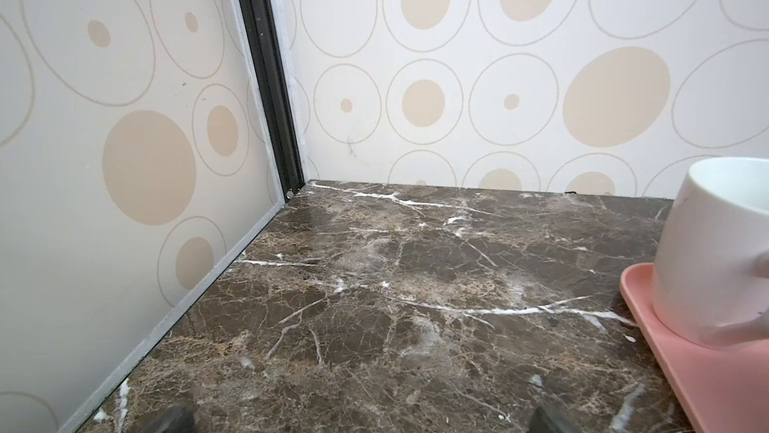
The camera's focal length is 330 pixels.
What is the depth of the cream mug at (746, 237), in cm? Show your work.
Real span ≈ 11.0 cm
Opposite edges: (746, 343), (747, 158)
Span in the image = √((747 − 746)² + (343 − 158)²) = 185 px
Distance = focal length × real span ÷ span in the image = 330 × 11.0 ÷ 185 = 19.6 cm
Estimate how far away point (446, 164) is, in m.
0.48
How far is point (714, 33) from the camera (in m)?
0.34
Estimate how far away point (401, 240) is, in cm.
36.6
